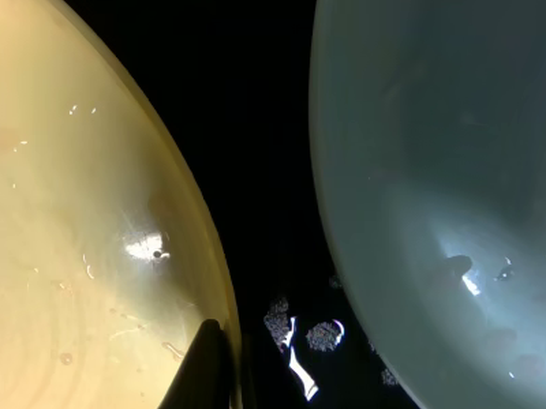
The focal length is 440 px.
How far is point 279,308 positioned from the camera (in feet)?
0.347

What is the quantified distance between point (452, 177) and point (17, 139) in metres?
0.092

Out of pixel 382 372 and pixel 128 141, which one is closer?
pixel 128 141

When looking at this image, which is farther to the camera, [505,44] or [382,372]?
[382,372]

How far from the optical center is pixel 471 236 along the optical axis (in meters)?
0.099

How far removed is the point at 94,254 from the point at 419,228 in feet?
0.235

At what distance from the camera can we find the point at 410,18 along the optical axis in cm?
8.6

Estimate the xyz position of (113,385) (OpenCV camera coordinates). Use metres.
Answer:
(-0.040, 0.045, 0.107)

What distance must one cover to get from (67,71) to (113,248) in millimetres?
39

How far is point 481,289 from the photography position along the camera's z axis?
3.98 inches

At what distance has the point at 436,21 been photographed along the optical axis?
0.086 metres

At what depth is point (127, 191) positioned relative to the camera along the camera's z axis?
9.2cm

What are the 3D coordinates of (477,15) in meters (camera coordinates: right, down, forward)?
(0.038, -0.035, 0.086)

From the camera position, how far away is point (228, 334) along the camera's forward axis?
0.096 meters

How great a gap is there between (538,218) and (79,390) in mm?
113

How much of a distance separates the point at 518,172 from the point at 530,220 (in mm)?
11

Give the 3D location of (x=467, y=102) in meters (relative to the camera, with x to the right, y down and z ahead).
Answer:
(0.038, -0.020, 0.091)

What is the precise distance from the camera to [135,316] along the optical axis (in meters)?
0.100

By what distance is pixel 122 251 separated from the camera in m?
0.096

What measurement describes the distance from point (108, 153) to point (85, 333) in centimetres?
4.5
